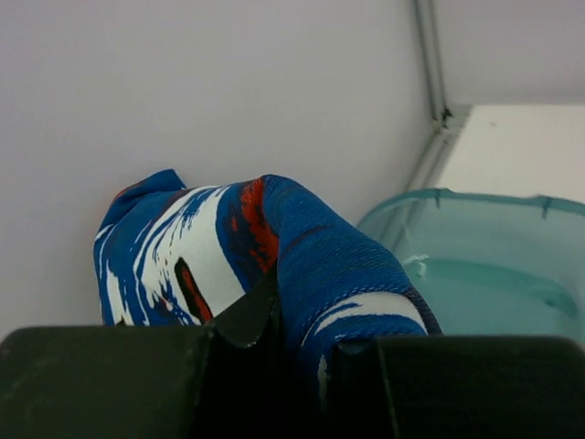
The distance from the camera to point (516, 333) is 343 millimeters.
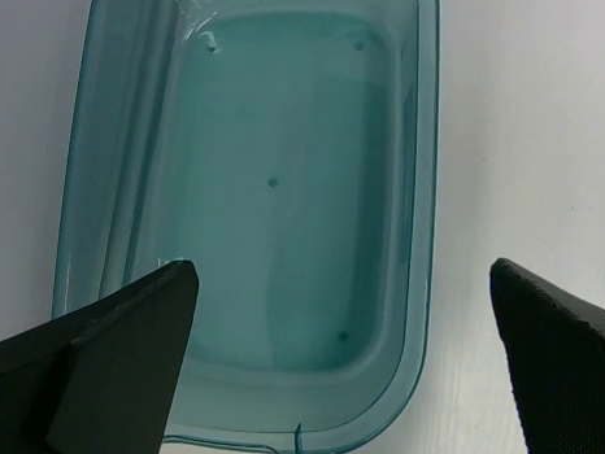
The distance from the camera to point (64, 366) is 86 millimeters.
